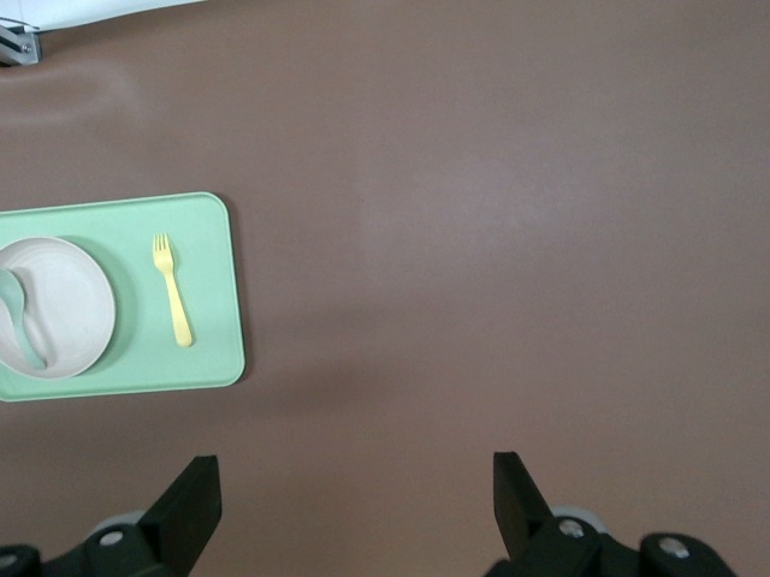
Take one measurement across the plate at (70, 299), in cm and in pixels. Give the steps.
Physical span ≈ 19.4 cm
Edges: (57, 238), (57, 378)
Span in the image = 378 - 238 = 140 px
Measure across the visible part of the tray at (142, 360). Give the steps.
Physical span ≈ 26.5 cm
Edges: (109, 202), (123, 391)
Span in the image = √((123 - 109)² + (391 - 202)²) = 190 px
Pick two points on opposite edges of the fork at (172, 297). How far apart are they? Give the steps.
Physical span ≈ 15.8 cm
Edges: (157, 234), (184, 347)
Span in the image = √((184 - 157)² + (347 - 234)²) = 116 px
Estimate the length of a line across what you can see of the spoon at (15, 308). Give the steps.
Physical span ≈ 13.8 cm
Edges: (4, 269), (33, 366)
Span in the image = √((33 - 4)² + (366 - 269)²) = 101 px
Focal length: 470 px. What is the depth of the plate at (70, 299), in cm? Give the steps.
Distance = focal length × physical span / span in the image = 470 × 19.4 / 140 = 65.1 cm
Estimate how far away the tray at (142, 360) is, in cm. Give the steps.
Distance = focal length × physical span / span in the image = 470 × 26.5 / 190 = 65.6 cm
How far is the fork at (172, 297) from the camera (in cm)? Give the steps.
Distance = focal length × physical span / span in the image = 470 × 15.8 / 116 = 64.0 cm
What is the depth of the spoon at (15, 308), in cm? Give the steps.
Distance = focal length × physical span / span in the image = 470 × 13.8 / 101 = 64.2 cm
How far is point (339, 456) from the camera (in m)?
0.648
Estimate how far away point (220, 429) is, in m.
0.655
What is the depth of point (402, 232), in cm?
61.5
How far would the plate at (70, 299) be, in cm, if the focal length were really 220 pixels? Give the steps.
Distance = focal length × physical span / span in the image = 220 × 19.4 / 140 = 30.5 cm
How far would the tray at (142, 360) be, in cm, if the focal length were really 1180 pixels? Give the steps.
Distance = focal length × physical span / span in the image = 1180 × 26.5 / 190 = 164.6 cm
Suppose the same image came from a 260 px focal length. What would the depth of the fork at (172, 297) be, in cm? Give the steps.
Distance = focal length × physical span / span in the image = 260 × 15.8 / 116 = 35.4 cm
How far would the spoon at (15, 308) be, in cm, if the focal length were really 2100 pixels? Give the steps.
Distance = focal length × physical span / span in the image = 2100 × 13.8 / 101 = 286.9 cm
